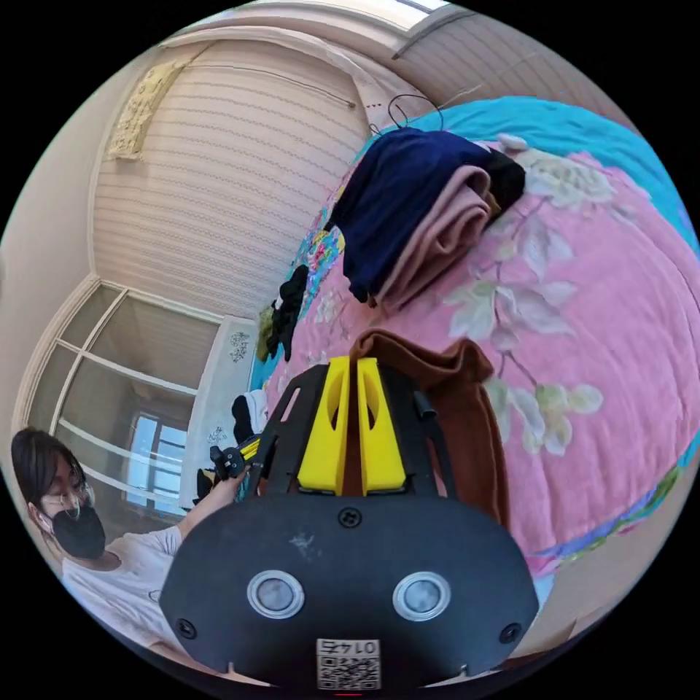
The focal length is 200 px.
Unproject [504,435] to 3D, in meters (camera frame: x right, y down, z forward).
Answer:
(0.142, 0.071, 0.148)

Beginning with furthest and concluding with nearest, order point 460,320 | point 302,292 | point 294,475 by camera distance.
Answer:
point 302,292
point 460,320
point 294,475

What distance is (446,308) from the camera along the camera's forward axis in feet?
0.79

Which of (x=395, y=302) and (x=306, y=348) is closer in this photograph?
(x=395, y=302)

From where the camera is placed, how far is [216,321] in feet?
6.23

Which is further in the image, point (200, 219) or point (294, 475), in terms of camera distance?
point (200, 219)

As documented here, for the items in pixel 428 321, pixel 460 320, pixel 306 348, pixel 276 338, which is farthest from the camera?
pixel 276 338

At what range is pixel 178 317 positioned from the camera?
1.74 meters

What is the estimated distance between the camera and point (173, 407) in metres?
2.73

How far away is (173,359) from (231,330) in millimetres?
1170

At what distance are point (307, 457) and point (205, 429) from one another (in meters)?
1.60

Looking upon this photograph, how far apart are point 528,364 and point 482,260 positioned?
0.14 metres

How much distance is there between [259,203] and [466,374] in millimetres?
1711

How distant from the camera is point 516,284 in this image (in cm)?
16.3

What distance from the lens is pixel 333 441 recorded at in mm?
71

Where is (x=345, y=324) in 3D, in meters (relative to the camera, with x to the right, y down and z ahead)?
(-0.011, -0.078, 0.473)

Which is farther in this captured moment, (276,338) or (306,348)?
(276,338)

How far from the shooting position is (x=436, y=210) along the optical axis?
0.610ft

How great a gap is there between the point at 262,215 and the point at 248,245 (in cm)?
28.5

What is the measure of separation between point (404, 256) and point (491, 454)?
242 millimetres

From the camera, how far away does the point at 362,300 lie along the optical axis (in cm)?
32.9

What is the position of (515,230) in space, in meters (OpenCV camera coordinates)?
(0.197, -0.152, 0.167)

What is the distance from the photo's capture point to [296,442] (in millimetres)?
70
